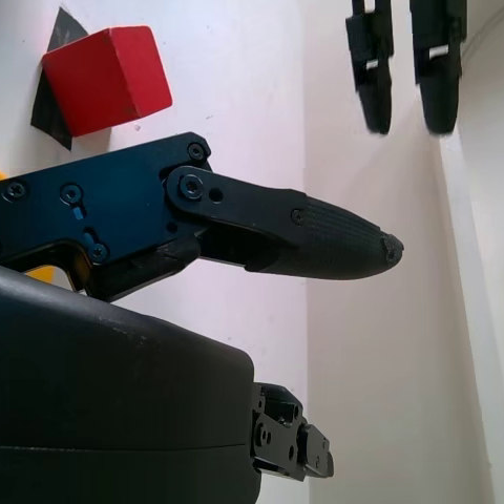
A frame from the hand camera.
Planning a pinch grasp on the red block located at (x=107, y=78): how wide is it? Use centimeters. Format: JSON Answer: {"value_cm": 6.1}
